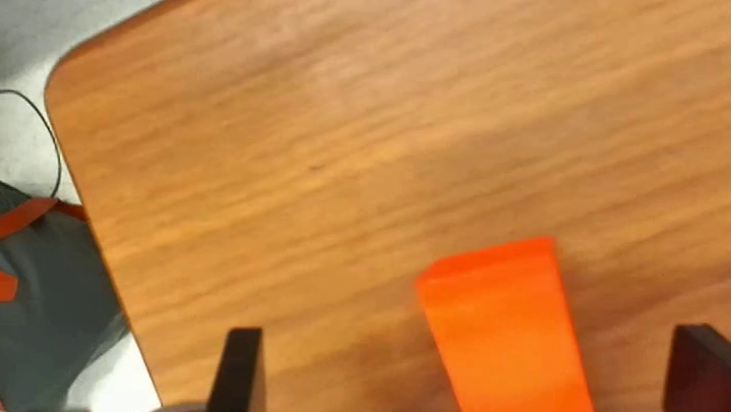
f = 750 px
what is distance of point <17, 132> to the camera -> 1.220m
Of the two, point <58, 5> and point <493, 127>, which one is farther back? -> point <58, 5>
Point <172, 299> vs point <701, 283>: is the first one farther from the camera? -> yep
What's the camera depth reading for point <543, 115>? -> 0.180m
Tell me how far into the scene point <341, 313> sits, measured from the camera. -> 0.201m
